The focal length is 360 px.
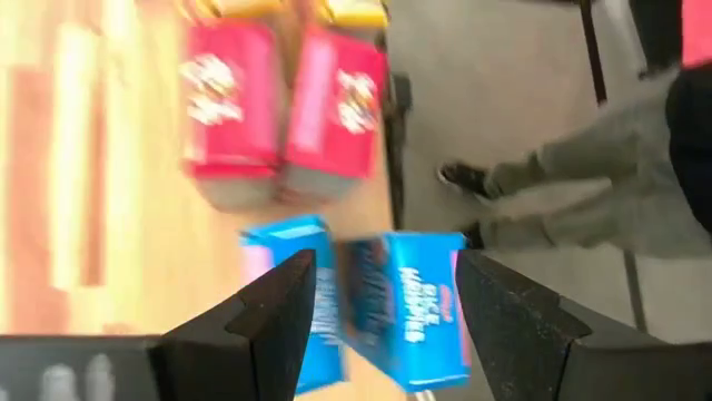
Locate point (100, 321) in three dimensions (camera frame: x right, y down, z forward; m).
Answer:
(-0.262, 0.119, 0.362)

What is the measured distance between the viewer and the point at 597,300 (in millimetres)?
1642

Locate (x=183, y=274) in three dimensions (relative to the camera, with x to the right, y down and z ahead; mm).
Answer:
(-191, 77, 390)

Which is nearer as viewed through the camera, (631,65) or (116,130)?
(116,130)

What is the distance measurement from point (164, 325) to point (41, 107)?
0.854 feet

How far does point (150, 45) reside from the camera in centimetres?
41.0

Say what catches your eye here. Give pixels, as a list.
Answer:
- yellow cartons (350,13)
- person (610,154)
- red cartons (228,95)

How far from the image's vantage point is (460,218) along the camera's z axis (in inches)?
58.28

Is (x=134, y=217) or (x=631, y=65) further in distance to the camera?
(x=631, y=65)

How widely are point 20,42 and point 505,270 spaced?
0.515 meters

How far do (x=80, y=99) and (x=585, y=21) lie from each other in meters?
2.281

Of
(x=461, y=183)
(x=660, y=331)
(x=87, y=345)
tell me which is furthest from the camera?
(x=660, y=331)

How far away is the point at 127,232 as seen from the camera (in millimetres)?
380

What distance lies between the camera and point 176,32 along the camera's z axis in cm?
42.1

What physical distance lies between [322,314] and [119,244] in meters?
0.325

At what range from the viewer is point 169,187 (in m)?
0.398

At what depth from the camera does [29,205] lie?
1.171 ft

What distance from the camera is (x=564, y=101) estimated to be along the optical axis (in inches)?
68.83
